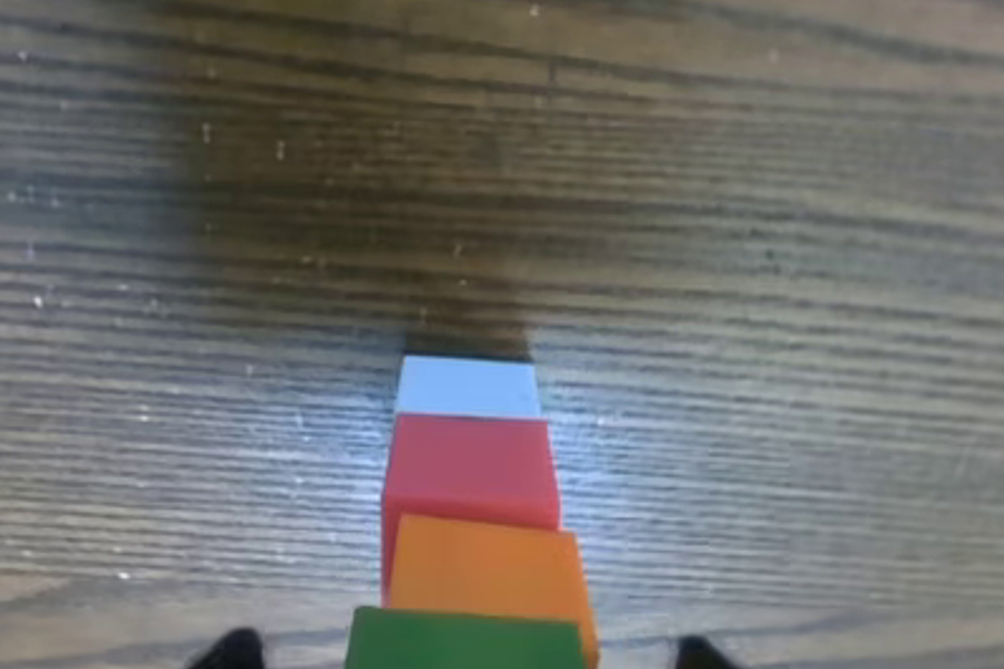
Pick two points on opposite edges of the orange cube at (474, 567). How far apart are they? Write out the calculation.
Physical size ≈ 2.7 cm
Endpoints: (397, 541), (592, 609)
Size in pixels = √((592 − 397)² + (609 − 541)²) = 207 px
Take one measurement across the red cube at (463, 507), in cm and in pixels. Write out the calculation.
Physical size ≈ 2.5 cm
Endpoints: (384, 507), (558, 507)
Size in pixels = 558 − 384 = 174 px
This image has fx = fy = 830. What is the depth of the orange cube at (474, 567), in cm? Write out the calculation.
Depth = focal length × physical size / size in pixels = 830 × 2.7 / 207 = 10.8 cm
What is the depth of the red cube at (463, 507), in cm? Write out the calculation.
Depth = focal length × physical size / size in pixels = 830 × 2.5 / 174 = 11.9 cm
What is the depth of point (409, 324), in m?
0.161
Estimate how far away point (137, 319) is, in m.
0.160
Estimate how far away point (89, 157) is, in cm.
14.7
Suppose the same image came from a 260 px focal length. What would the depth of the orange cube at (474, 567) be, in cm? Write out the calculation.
Depth = focal length × physical size / size in pixels = 260 × 2.7 / 207 = 3.4 cm
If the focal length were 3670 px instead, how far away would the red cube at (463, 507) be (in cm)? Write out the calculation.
Depth = focal length × physical size / size in pixels = 3670 × 2.5 / 174 = 52.7 cm
